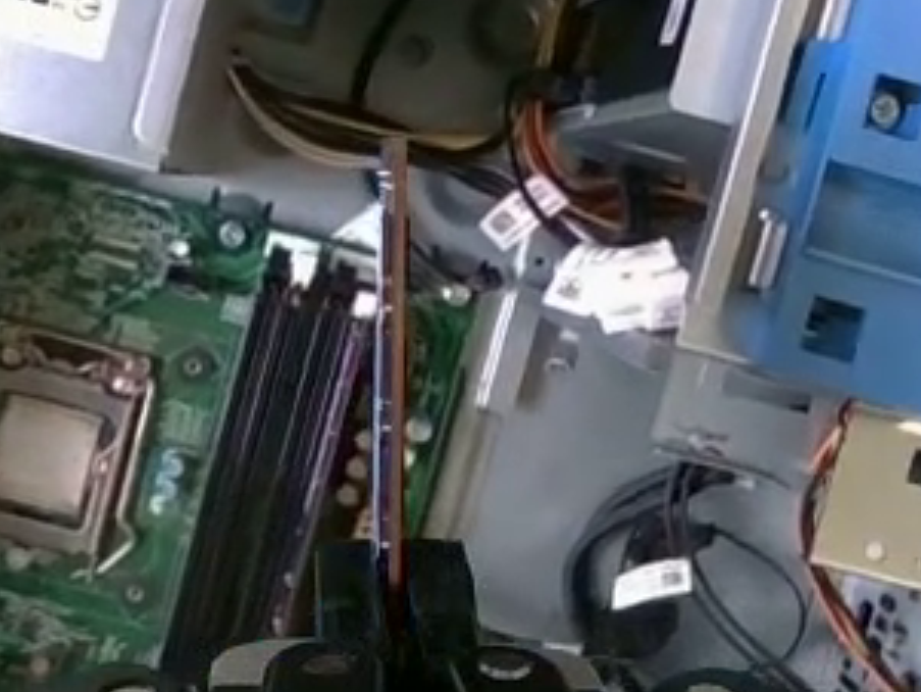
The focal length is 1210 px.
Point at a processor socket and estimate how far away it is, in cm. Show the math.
Position in the image: (65, 399)
Edges: (39, 547), (82, 340)
Apparent size = sqrt((82 - 39)^2 + (547 - 340)^2) = 211 px
Real size ≈ 6.7 cm
Depth = focal length * real size / apparent size = 1210 * 6.7 / 211 = 38.4 cm
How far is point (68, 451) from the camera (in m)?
0.377
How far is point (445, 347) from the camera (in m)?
0.382
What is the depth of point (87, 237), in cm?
37.8
